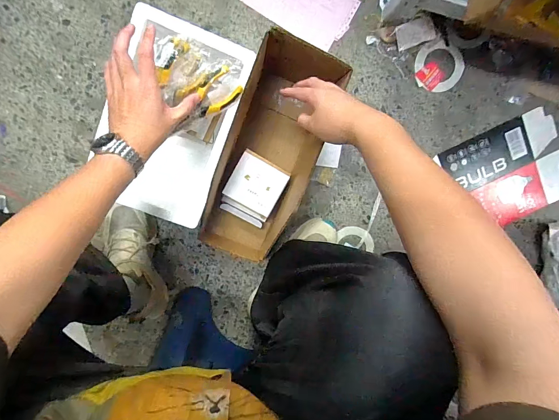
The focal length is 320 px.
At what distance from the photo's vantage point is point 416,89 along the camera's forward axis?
29.51 inches

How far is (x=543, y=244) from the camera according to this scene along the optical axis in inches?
30.72

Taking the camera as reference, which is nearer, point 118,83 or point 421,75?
point 118,83

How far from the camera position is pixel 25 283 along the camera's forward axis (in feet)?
0.988

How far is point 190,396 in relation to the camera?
0.306 metres

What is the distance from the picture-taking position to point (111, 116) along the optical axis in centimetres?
43.8

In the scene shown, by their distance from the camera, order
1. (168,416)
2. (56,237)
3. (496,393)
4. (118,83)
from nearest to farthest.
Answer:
(496,393)
(168,416)
(56,237)
(118,83)

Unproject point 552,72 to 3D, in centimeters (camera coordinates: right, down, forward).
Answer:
(64.4, -32.3, 74.7)

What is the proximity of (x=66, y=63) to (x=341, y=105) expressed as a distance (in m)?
0.619

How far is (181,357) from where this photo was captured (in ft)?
2.419

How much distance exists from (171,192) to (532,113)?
86.9 centimetres

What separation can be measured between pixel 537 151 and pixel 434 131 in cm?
26.9

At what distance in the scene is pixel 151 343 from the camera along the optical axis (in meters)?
0.759

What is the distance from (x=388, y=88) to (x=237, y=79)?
1.242 feet

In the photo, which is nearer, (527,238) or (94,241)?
(94,241)

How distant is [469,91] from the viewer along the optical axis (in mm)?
753

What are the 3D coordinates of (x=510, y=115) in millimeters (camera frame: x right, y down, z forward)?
(559, -228, 766)

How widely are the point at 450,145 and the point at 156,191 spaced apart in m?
0.690

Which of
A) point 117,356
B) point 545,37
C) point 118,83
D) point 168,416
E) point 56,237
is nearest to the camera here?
point 168,416

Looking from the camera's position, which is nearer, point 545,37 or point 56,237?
point 56,237

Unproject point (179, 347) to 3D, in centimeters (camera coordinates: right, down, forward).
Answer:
(-23.5, 32.1, 74.3)

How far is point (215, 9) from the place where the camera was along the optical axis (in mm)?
686

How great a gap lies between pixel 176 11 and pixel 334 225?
0.590 meters
